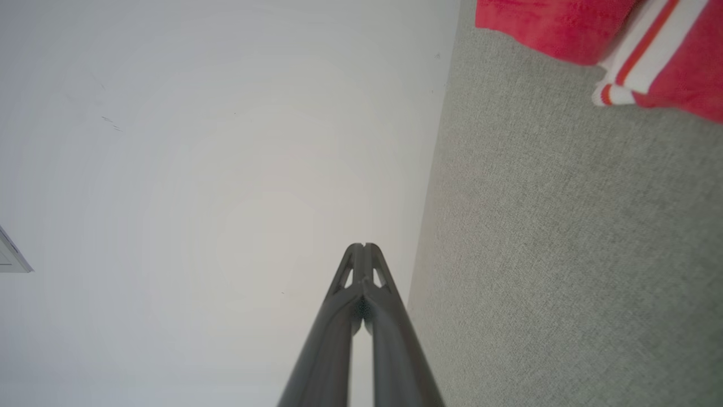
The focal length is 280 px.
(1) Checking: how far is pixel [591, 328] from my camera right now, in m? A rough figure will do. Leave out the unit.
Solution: 0.14
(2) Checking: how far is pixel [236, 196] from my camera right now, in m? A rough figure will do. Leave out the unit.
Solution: 0.63
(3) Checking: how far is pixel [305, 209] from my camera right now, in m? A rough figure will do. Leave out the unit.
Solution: 0.63
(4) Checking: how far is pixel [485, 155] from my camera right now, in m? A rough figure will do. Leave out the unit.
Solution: 0.24
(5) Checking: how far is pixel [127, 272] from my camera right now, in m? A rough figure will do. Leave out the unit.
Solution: 0.70
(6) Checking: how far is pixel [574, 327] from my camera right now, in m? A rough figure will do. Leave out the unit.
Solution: 0.15
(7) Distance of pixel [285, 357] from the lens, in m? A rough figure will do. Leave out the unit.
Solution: 0.89
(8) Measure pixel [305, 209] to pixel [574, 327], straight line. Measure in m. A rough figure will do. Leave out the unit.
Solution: 0.55
